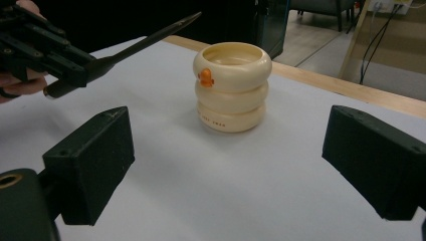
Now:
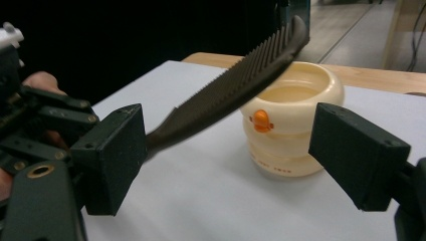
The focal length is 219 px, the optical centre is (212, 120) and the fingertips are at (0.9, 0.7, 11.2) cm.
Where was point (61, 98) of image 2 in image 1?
[44, 21]
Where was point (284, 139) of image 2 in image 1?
[222, 95]
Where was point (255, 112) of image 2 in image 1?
[202, 70]
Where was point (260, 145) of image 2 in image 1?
[204, 100]
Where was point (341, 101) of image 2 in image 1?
[266, 74]
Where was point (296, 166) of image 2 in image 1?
[230, 121]
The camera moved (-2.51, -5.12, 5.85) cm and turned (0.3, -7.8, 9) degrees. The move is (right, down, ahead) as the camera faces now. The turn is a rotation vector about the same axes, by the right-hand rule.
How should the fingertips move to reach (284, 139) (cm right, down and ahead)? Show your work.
Same point in image 1: (222, 95)
Lens distortion: small
With the camera's turn undone = (222, 95) rotated by (-0.3, 7.8, -9) degrees = (248, 92)
Disparity in y = 92 - 139 = -47 px
Pixels from centre = 92 - 120 = -28 px
Depth = (focal length · move down - pixels from centre · move ahead) / disparity = (219 · (-5.12) - (-28) · 5.85) / (-47) = (-1121.28 - (-163.8)) / (-47) = -957.48 / (-47) = 20.4 cm
Right of the camera = (x - centre x) · depth / focal length = (284 - 212) · 20.4 / 219 = 6.7 cm
Down from the camera = (y - centre y) · depth / focal length = (139 - 120) · 20.4 / 219 = 1.8 cm
Offset = (right, down, depth) - fingertips = (6.7, 1.8, 20.4) - (0.9, 0.7, 11.2) = (5.8, 1.1, 9.2) cm
Would closing now pinch that exact spot? no
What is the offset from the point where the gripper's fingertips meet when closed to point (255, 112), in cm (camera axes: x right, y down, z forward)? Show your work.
Same point in image 1: (202, 70)
Lens distortion: small
With the camera's turn undone = (202, 70) rotated by (-0.3, 7.8, -9) degrees = (224, 71)
Disparity in y = 71 - 112 = -41 px
Pixels from centre = 71 - 120 = -49 px
Depth = (focal length · move down - pixels from centre · move ahead) / disparity = (219 · (-5.12) - (-49) · 5.85) / (-41) = (-1121.28 - (-286.65)) / (-41) = -834.63 / (-41) = 20.4 cm
Right of the camera = (x - centre x) · depth / focal length = (255 - 212) · 20.4 / 219 = 4.0 cm
Down from the camera = (y - centre y) · depth / focal length = (112 - 120) · 20.4 / 219 = -0.7 cm
Offset = (right, down, depth) - fingertips = (4.0, -0.7, 20.4) - (0.9, 0.7, 11.2) = (3.1, -1.4, 9.2) cm
Would closing now pinch that exact spot? no
